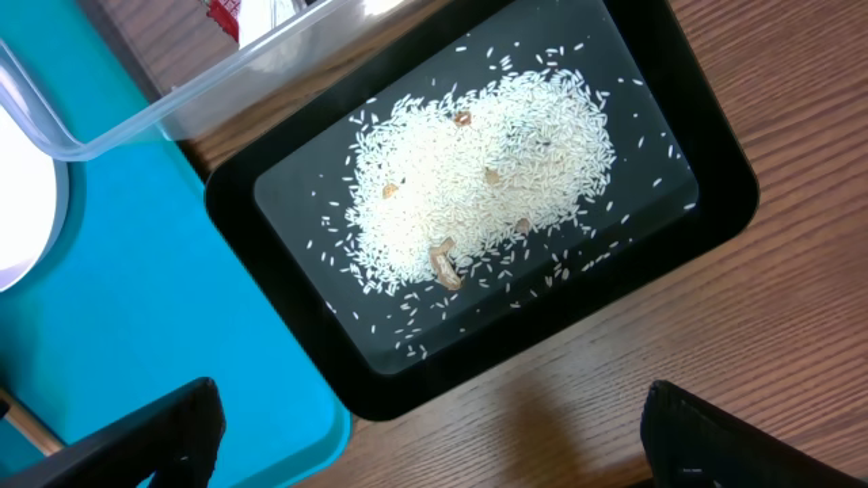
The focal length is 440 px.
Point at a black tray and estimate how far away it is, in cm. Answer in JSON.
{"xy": [692, 210], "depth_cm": 27.8}
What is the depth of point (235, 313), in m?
0.314
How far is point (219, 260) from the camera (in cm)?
30.6
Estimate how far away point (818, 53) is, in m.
0.257
